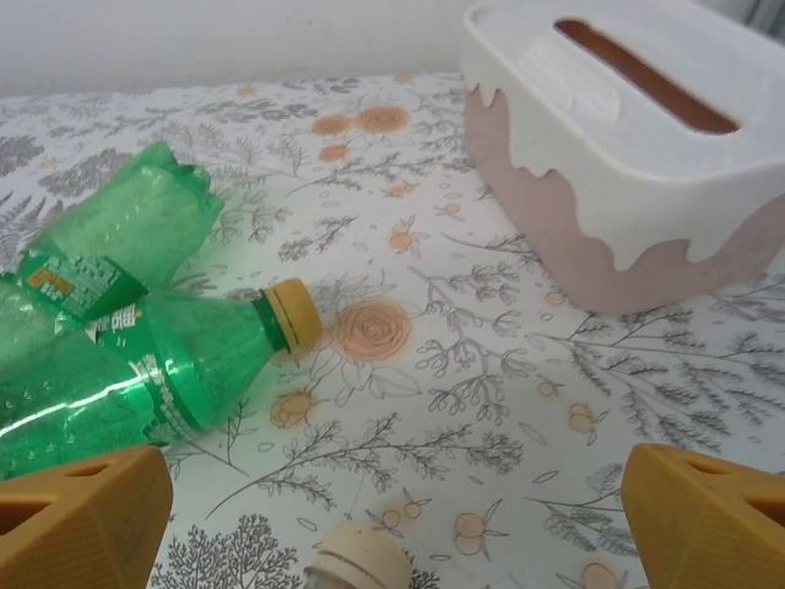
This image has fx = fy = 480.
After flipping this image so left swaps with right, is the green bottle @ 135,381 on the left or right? right
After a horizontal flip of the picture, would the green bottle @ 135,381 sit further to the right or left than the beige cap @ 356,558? right
